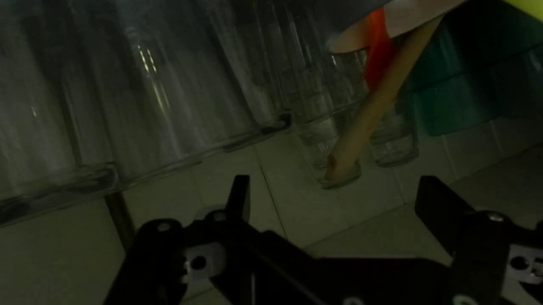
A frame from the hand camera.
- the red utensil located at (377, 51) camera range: 0.217 meters
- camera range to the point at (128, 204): 0.356 meters
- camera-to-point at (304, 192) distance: 0.387 meters
